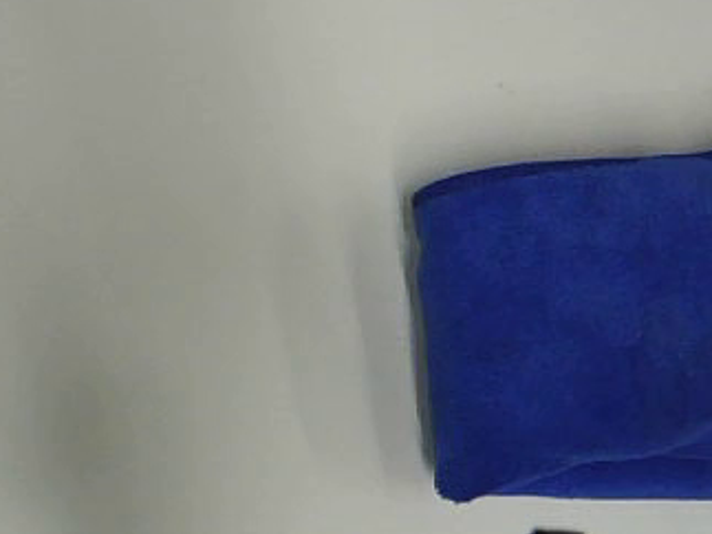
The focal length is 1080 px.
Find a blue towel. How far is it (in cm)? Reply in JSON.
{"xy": [708, 323], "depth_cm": 36.7}
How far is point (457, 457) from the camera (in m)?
0.376
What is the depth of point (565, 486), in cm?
39.4
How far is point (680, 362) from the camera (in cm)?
36.2
